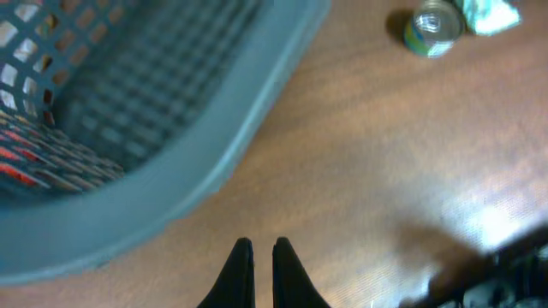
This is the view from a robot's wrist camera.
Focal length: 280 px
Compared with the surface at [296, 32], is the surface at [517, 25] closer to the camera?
no
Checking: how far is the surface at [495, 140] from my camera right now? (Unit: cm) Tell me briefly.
It's roughly 39.6 centimetres from the lens.
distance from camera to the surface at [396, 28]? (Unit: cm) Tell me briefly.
Around 43.8 centimetres.
